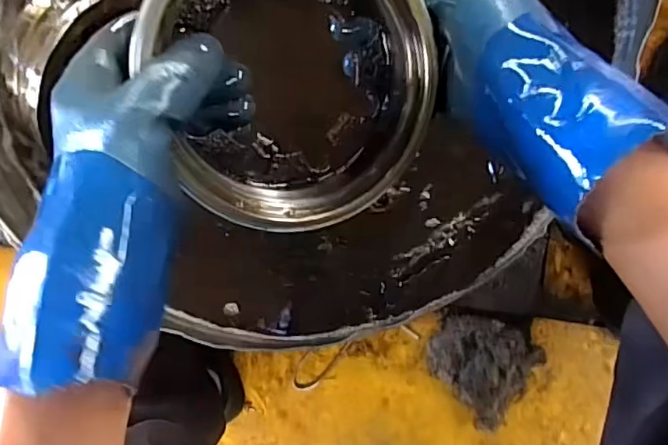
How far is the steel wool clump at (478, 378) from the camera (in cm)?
79.9
